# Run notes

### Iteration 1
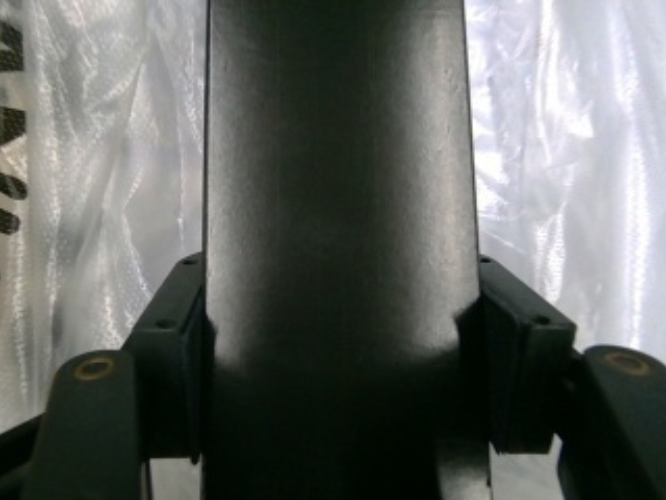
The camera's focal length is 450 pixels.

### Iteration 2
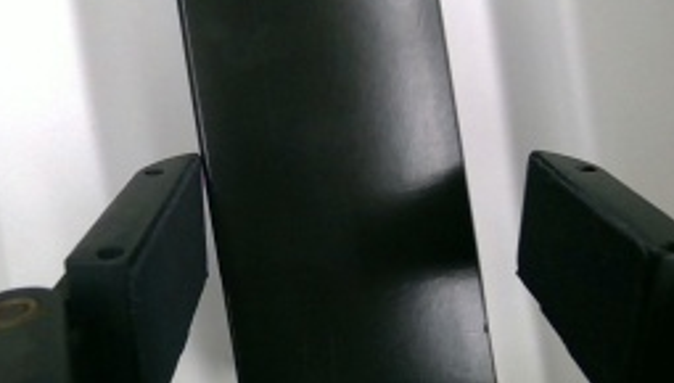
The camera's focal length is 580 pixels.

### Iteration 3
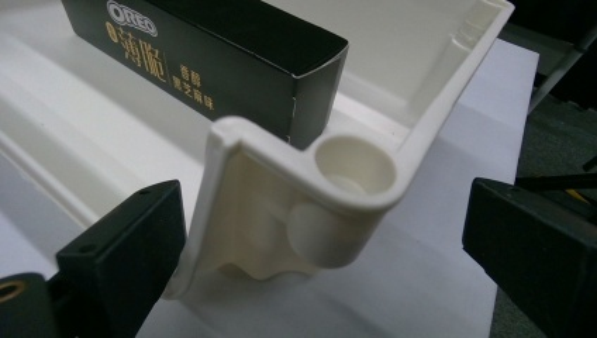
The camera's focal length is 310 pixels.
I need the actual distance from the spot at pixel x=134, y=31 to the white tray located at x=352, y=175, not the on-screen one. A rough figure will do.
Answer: Just about 165 mm.
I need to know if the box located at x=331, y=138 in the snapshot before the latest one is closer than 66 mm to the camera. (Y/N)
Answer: N.
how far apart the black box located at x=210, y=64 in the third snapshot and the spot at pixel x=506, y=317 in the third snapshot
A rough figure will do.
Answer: They're about 1150 mm apart.
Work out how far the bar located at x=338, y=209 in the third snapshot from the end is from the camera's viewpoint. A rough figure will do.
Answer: The camera is 82 mm from the bar located at x=338, y=209 in the third snapshot from the end.
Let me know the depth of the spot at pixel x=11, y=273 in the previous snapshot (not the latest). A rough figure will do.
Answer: The depth is 142 mm.
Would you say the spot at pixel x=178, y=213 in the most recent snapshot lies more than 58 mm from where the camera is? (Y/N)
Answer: Y.
